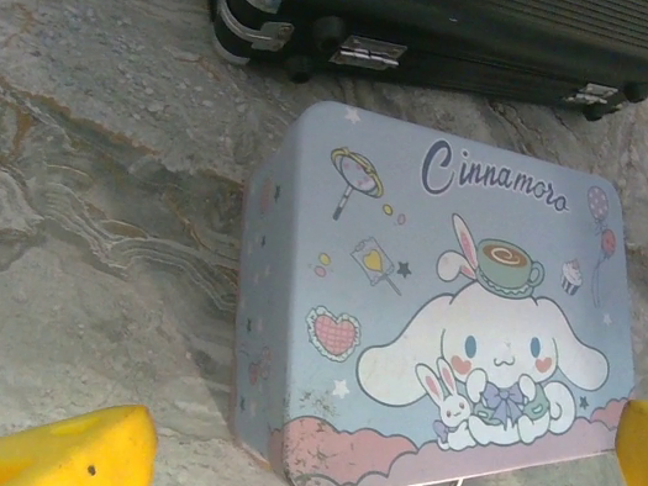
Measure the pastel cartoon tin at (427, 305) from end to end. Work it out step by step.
Physical span: about 18.1 cm
Edges: (239, 296), (629, 316)
Span in the image = sqrt((629 - 239)^2 + (316 - 296)^2) = 391 px
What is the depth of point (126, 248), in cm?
19.4
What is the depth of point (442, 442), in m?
0.17
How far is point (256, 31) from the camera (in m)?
0.20
